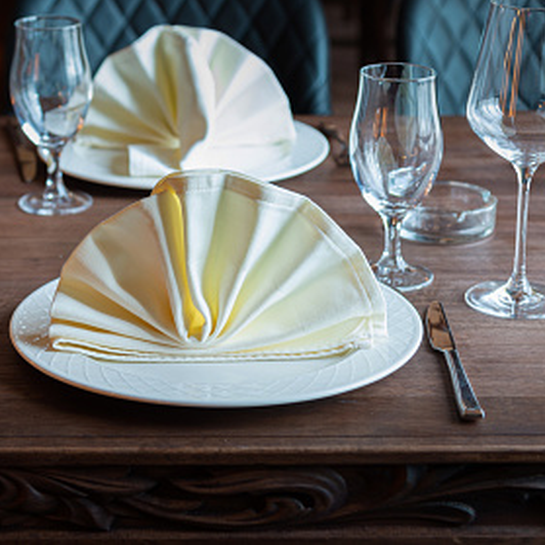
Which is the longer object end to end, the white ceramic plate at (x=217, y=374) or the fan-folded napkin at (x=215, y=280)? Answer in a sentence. I think the white ceramic plate.
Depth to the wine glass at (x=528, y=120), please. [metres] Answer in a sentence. The depth is 1.29 m.
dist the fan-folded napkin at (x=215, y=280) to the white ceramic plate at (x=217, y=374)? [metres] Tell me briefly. Roughly 0.08 m in a straight line.
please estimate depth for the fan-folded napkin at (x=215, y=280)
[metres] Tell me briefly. About 1.27 m from the camera.
